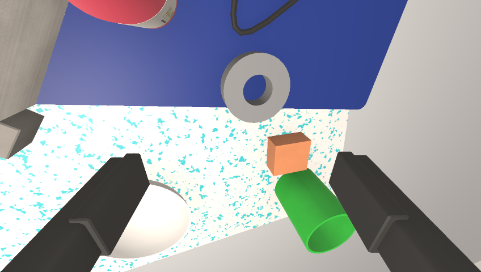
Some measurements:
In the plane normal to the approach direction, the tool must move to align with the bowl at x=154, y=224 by 12 centimeters to the left and 17 centimeters down.
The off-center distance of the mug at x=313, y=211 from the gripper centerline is 9 centimeters to the right.
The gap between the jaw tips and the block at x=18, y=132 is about 18 centimeters.
